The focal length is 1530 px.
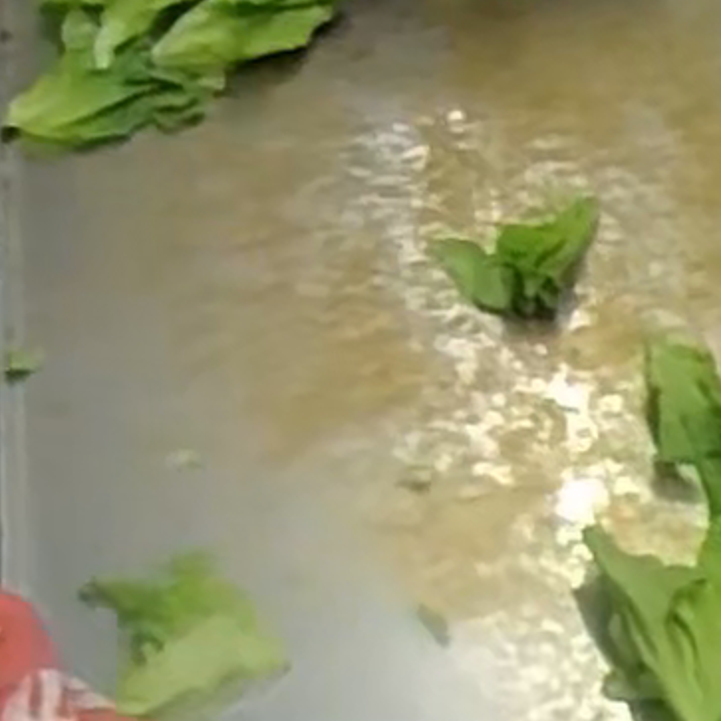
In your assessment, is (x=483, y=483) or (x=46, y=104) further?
(x=46, y=104)

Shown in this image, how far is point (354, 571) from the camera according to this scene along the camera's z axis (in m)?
0.633

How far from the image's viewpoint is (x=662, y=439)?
0.660 metres

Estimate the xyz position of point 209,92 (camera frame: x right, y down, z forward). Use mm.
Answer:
(-79, -141, 809)

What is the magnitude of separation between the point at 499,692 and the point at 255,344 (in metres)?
0.205

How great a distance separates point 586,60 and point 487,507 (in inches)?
11.41

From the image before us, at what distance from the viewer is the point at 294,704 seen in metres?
0.598

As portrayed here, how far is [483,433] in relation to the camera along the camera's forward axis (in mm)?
673

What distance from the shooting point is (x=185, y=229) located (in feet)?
2.486

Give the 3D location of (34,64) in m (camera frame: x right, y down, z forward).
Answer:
(-0.171, -0.156, 0.817)

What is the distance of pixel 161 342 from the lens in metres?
0.716

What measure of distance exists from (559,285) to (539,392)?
54 mm

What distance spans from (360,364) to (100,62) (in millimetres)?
235

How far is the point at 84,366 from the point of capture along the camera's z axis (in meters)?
0.713

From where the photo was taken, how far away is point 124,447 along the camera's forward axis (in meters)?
0.687

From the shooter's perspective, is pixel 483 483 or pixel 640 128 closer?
pixel 483 483

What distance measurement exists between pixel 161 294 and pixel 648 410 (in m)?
0.234

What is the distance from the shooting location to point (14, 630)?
0.375m

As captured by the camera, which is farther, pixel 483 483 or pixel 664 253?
pixel 664 253

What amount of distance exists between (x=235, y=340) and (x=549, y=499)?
0.166m

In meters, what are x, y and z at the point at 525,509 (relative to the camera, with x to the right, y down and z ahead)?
(0.070, 0.063, 0.648)
